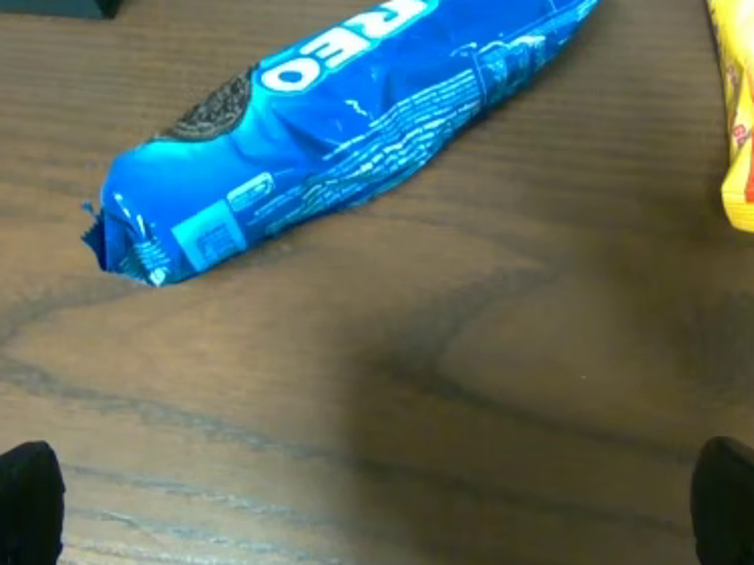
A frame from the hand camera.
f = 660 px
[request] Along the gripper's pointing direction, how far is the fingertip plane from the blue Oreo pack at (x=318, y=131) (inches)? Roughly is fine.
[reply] 5
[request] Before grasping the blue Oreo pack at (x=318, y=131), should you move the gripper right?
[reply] Nope
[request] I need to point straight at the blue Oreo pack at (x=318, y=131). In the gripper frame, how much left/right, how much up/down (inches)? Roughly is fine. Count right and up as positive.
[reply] (-1, 1)
